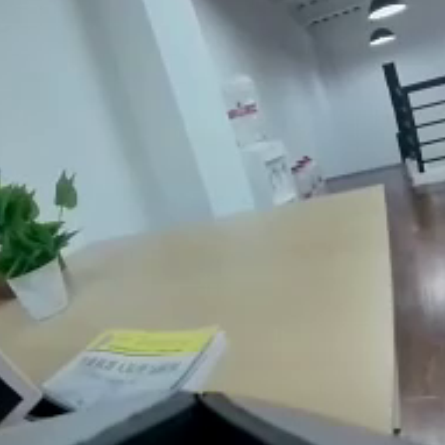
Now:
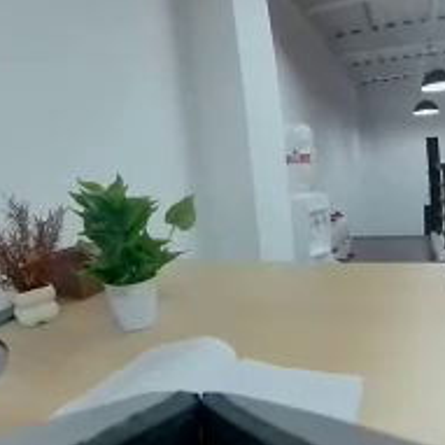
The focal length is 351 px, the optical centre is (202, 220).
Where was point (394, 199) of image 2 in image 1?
[366, 132]
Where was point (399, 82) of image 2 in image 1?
[350, 15]
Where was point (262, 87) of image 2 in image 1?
[183, 46]
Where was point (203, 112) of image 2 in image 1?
[127, 86]
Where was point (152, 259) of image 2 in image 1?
[42, 245]
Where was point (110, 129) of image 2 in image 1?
[25, 124]
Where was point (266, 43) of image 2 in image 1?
[182, 1]
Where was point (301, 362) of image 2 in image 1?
[179, 322]
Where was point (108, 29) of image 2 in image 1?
[3, 26]
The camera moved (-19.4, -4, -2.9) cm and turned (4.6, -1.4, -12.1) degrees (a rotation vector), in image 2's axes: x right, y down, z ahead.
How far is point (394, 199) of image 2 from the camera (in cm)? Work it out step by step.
In image 1: (366, 132)
Lens distortion: too large to triangulate
Depth by eye: about 514.1 cm
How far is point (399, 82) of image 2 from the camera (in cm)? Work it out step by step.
In image 1: (350, 15)
Lens distortion: too large to triangulate
Depth by eye: about 497.4 cm
